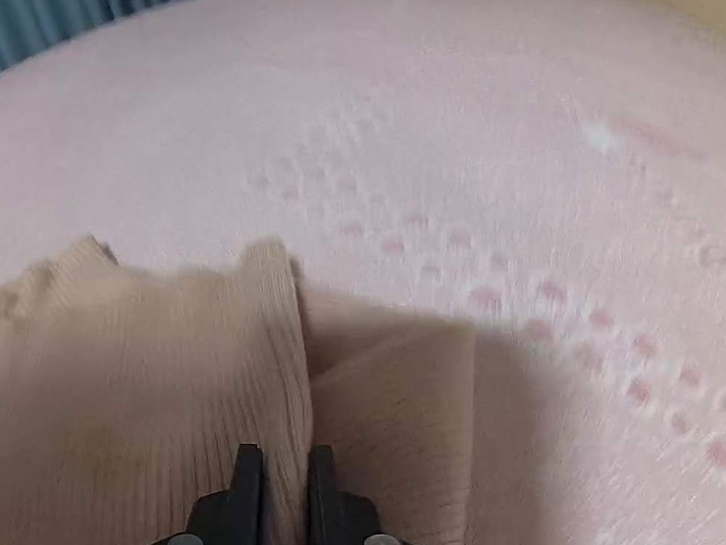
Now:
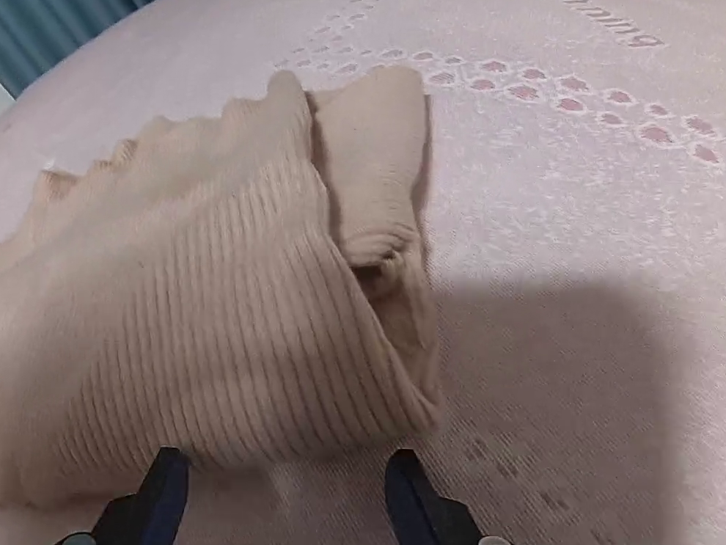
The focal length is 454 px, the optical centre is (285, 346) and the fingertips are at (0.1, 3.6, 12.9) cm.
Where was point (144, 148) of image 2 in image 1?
[60, 303]
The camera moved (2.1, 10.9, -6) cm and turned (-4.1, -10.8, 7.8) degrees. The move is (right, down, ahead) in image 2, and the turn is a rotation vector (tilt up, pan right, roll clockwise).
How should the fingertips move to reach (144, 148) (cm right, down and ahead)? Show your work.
Match in image 1: (60, 303)
Lens distortion: too large to triangulate
Depth ≈ 27.7 cm
Right of the camera ≈ -9.6 cm
Down from the camera ≈ -13.5 cm
Offset = (right, down, depth) − fingertips = (-9.6, -13.5, 27.7) − (0.1, 3.6, 12.9) = (-9.7, -17.1, 14.8) cm
Would closing now pinch that exact spot? no
